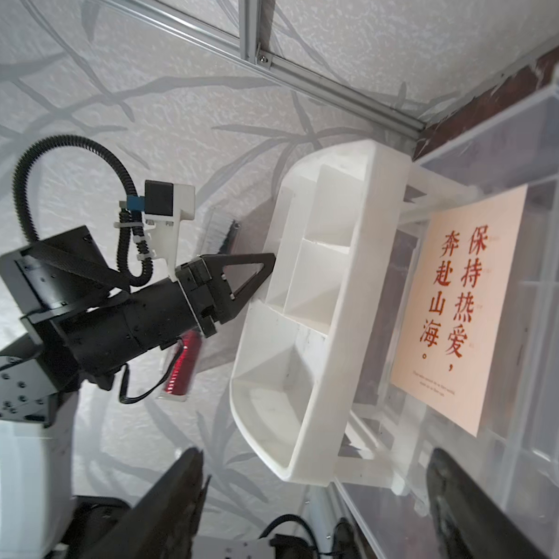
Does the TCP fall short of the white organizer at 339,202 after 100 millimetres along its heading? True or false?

true

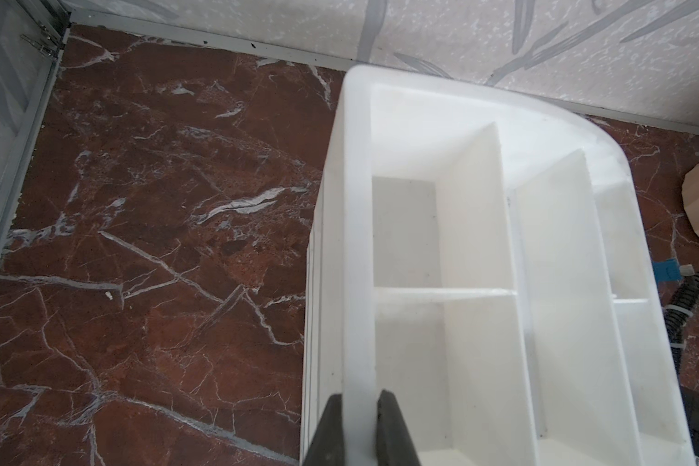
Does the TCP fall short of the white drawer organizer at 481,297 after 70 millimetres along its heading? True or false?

false

